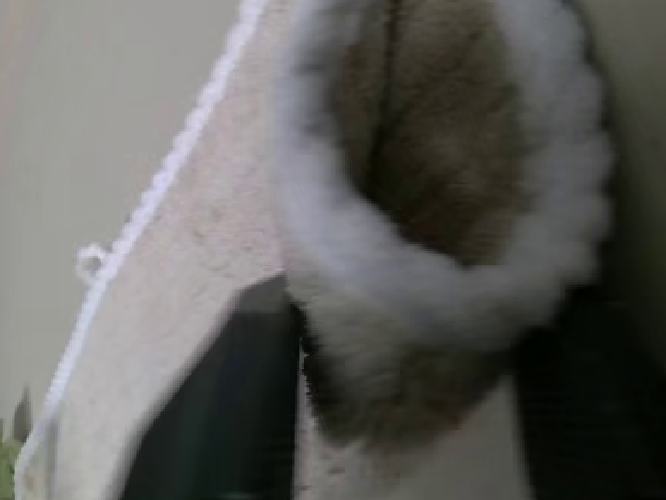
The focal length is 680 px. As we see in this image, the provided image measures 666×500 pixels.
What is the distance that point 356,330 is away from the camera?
0.07 meters

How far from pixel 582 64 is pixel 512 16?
11 mm

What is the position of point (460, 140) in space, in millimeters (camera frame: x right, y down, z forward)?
(16, -14, 84)

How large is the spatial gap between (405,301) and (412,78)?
1.37 inches

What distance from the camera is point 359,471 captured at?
9.2 cm

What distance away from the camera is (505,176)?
0.260 feet

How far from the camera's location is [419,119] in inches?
3.46

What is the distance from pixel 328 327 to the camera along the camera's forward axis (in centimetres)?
7.3

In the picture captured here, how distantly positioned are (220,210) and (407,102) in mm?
79

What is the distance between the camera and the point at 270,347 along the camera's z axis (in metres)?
0.07

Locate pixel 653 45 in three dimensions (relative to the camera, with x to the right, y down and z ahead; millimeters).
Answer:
(37, -23, 76)

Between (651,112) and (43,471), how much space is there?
33.7cm

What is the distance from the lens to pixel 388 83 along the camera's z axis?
0.09m

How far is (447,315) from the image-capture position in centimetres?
6.7

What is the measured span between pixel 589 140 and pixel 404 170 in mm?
23

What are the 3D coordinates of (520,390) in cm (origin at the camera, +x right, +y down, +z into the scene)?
(1.9, 1.4, 7.0)

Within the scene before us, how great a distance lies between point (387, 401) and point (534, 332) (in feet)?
0.06

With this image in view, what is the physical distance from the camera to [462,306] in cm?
6.7
